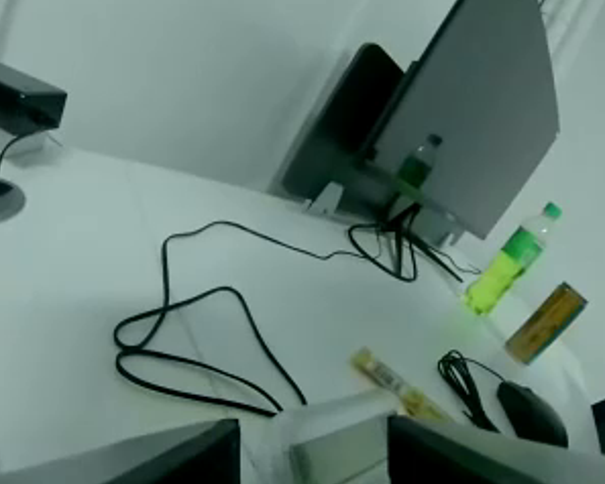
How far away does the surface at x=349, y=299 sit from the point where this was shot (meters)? ~0.305 meters
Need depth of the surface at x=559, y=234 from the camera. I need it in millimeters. ~871 millimeters
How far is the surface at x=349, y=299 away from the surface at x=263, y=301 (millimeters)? ~108 millimeters
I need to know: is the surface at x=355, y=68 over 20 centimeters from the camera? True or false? true
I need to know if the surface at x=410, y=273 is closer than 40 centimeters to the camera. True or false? false
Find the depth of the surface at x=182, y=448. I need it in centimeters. ~6.0 centimeters
